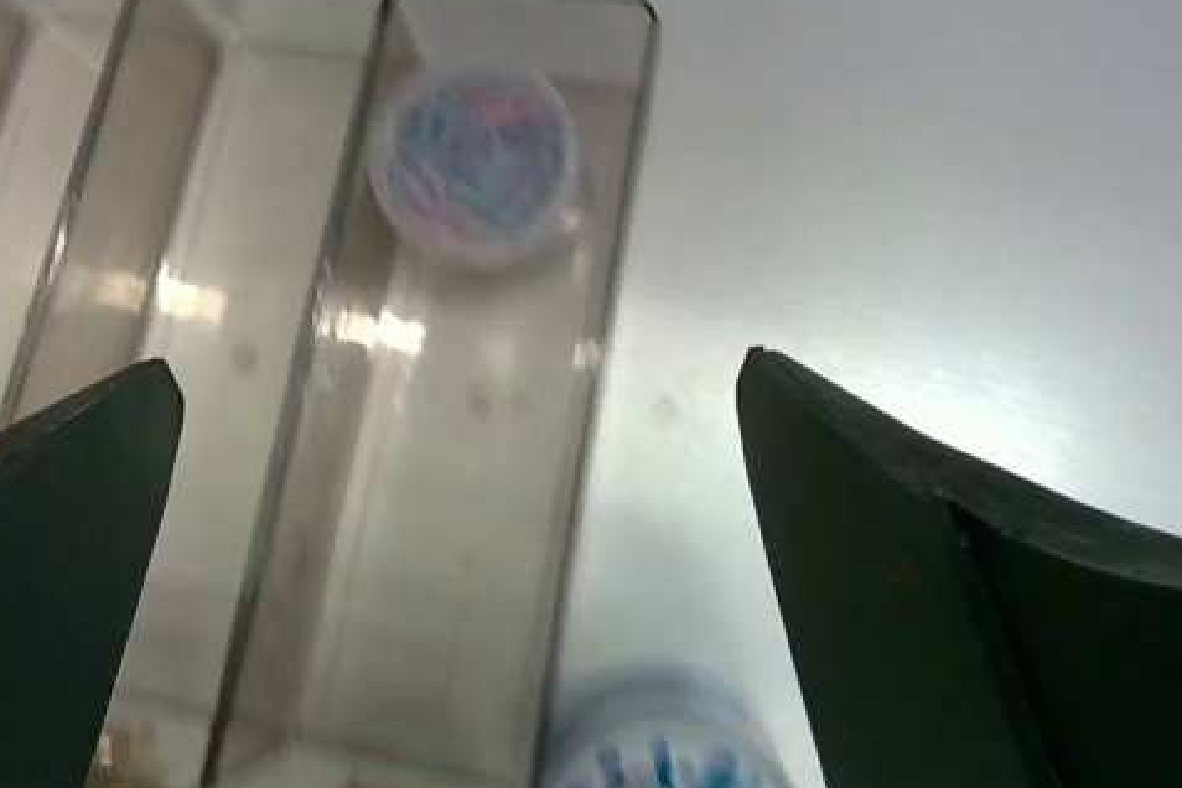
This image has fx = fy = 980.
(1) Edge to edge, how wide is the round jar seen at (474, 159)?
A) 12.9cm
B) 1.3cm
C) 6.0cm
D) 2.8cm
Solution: C) 6.0cm
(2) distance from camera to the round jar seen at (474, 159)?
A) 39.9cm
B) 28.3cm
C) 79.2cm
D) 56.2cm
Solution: B) 28.3cm
